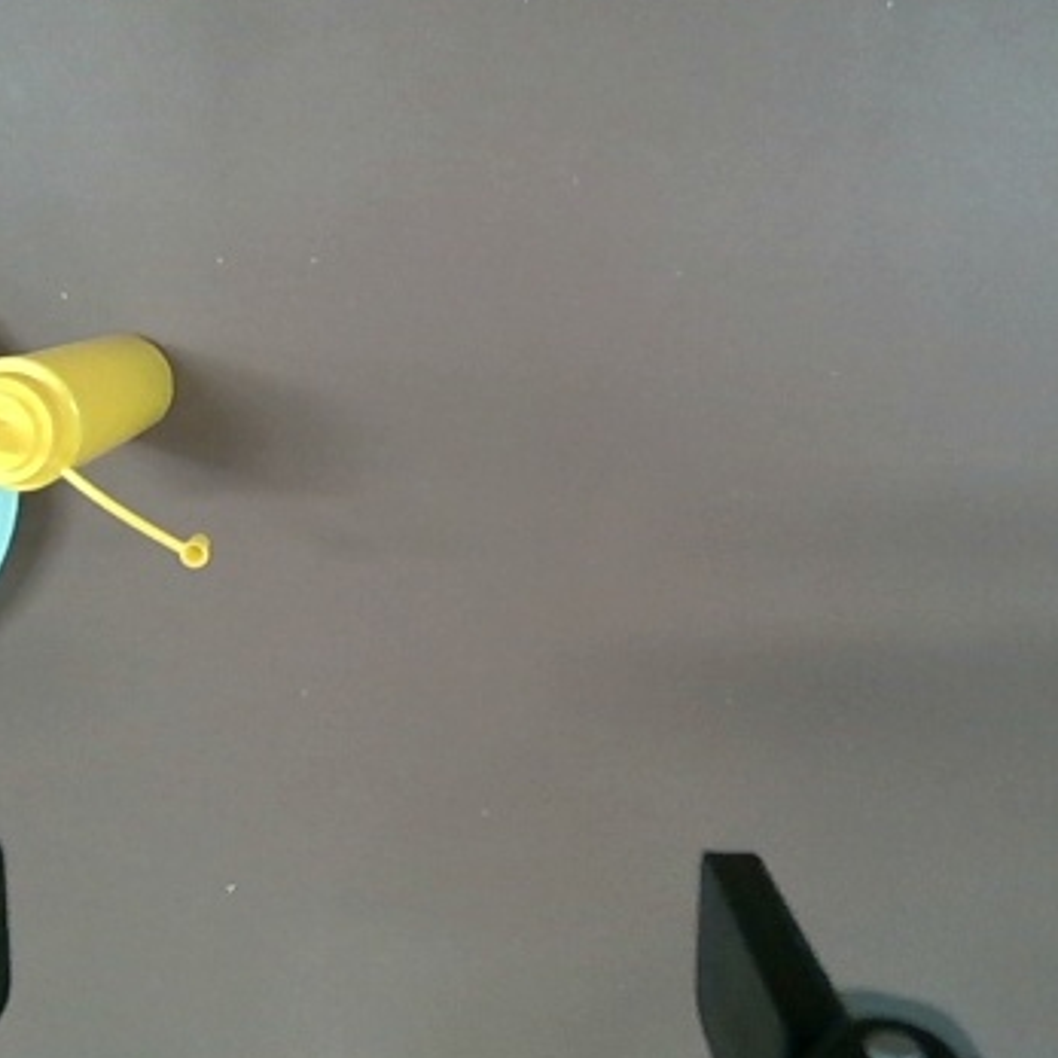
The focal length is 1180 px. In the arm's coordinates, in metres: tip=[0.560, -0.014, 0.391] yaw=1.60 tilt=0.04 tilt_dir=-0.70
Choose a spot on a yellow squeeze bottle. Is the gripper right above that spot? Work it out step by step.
Yellow squeeze bottle: pixel (28, 419)
Where the gripper would land: (433, 451)
Error right in the image ≈ -0.134 m
Error up in the image ≈ 0.035 m
Image right, in the arm's axes = (cos(yaw), sin(yaw)) = (cos(1.60), sin(1.60)) = (-0.029, 1.000)
Image up, in the arm's axes = (-sin(yaw), cos(yaw)) = (-1.000, -0.029)
Move = error right × image right + error up × image up = -0.134 × (-0.029, 1.000) + 0.035 × (-1.000, -0.029) = (-0.031, -0.135) m
Goal = tip + move = (0.560, -0.014) + (-0.031, -0.135) = (0.529, -0.149) m
Length of the move = √((-0.031)² + (-0.135)²) = 0.139 m
Lined up (within 0.02 m)? 0.139 ≥ 0.02, so no
